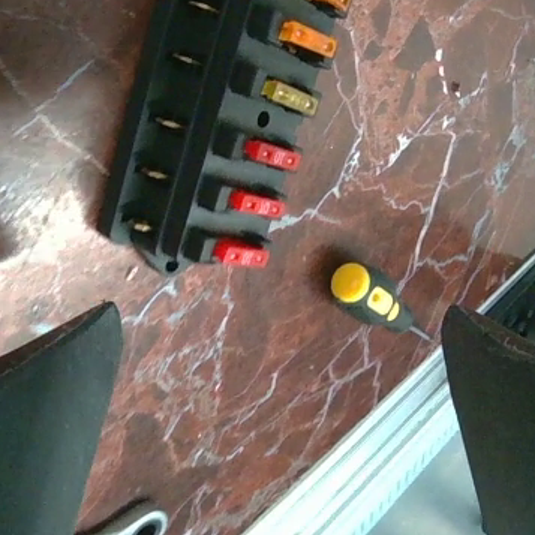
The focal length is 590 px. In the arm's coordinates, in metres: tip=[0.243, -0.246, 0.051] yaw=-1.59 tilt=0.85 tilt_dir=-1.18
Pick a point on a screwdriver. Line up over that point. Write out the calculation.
Screwdriver: pixel (363, 289)
Spot straight below the gripper: (189, 266)
Gap right in the image ≈ 0.090 m
Gap up in the image ≈ -0.060 m
Image right, in the arm's axes = (cos(yaw), sin(yaw)) = (cos(-1.59), sin(-1.59)) = (-0.019, -1.000)
Image up, in the arm's axes = (-sin(yaw), cos(yaw)) = (1.000, -0.019)
Move = gap right × image right + gap up × image up = 0.090 × (-0.019, -1.000) + (-0.060) × (1.000, -0.019) = (-0.062, -0.089) m
New position = tip + move = (0.243, -0.246) + (-0.062, -0.089) = (0.181, -0.335) m
Length of the move = √((-0.062)² + (-0.089)²) = 0.108 m
Lined up already (within 0.02 m)? 0.108 ≥ 0.02, so no
